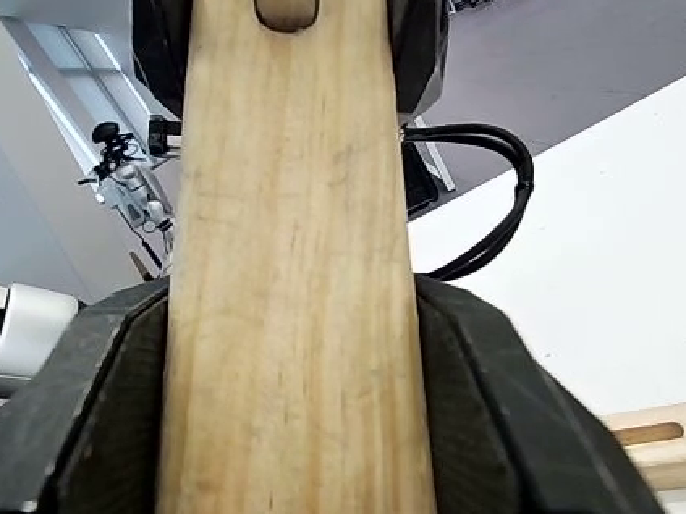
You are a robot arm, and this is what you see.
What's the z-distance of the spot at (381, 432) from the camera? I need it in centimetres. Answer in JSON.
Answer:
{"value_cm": 7.5}
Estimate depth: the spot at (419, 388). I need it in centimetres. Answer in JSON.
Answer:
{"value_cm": 7.9}
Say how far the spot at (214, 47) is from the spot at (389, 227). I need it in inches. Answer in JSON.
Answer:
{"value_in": 2.0}
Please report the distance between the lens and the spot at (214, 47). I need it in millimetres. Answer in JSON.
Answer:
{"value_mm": 98}
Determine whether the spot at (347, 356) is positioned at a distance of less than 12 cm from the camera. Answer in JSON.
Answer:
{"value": true}
